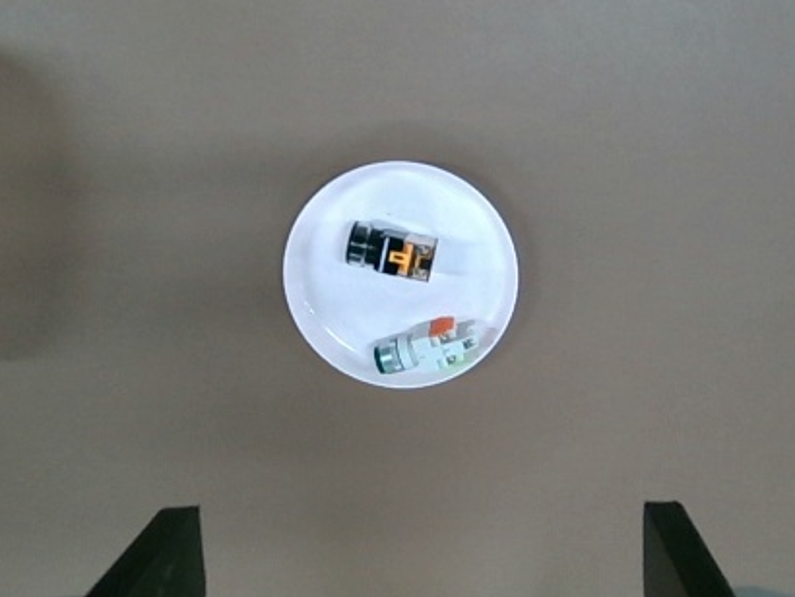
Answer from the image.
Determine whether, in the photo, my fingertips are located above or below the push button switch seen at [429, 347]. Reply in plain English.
In the photo, the fingertips are below the push button switch seen at [429, 347].

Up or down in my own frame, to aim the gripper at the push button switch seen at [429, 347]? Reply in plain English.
For pointing at the push button switch seen at [429, 347], the required vertical shift in the gripper's frame is down.

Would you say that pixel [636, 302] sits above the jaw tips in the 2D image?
Yes.

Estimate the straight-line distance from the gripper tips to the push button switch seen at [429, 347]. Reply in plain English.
Distance from the claw tips to the push button switch seen at [429, 347] is estimated at 42.5 cm.

